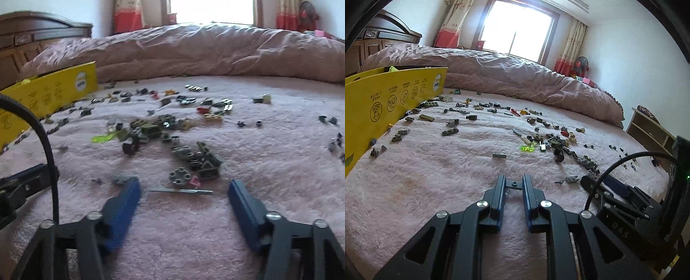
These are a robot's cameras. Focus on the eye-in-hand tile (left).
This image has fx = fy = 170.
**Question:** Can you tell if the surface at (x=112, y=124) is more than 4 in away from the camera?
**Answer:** Yes.

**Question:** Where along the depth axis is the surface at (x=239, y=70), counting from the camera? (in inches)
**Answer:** 17.6 in.

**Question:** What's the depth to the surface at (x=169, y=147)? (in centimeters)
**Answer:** 16.1 cm.

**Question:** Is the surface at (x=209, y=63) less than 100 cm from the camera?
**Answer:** Yes.

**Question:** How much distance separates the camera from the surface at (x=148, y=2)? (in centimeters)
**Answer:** 208.1 cm.

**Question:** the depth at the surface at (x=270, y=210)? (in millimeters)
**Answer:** 91 mm.

